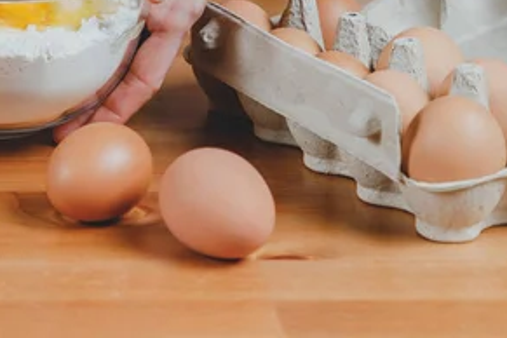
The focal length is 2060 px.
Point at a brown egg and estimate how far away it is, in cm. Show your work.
Location: (216, 204)
Edges: (168, 168), (267, 239)
Size in the image = sqrt((267 - 168)^2 + (239 - 168)^2) = 122 px
True size ≈ 5.9 cm
Depth = focal length * true size / size in the image = 2060 * 5.9 / 122 = 99.6 cm
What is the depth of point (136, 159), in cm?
103.4
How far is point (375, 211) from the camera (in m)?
1.049
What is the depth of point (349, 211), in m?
1.050
